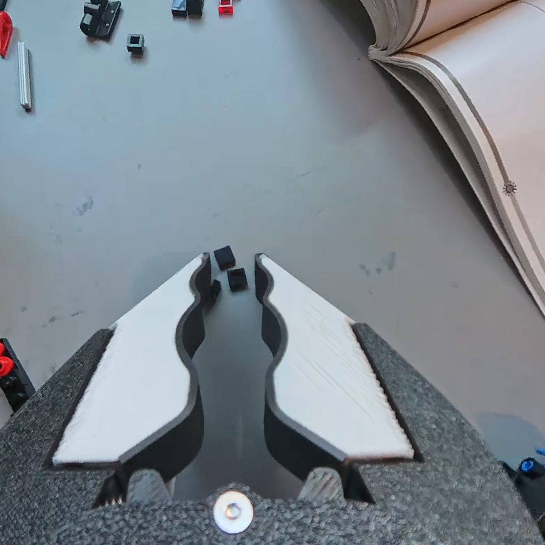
(1) Report the depth value at the surface at (163, 53). (Unit: cm) Number only.
Solution: 18
(2) Could you estimate how far the surface at (265, 478) is from the camera in cm? Number only.
Solution: 13
(3) How far would I have to move to get from the surface at (539, 351) to the surface at (163, 53) in a straight line in cm? Number only.
Solution: 23
(4) Estimate, in the real 3D scene, the distance from the surface at (406, 255) to the surface at (265, 478). (Unit: cm) Number only.
Solution: 11
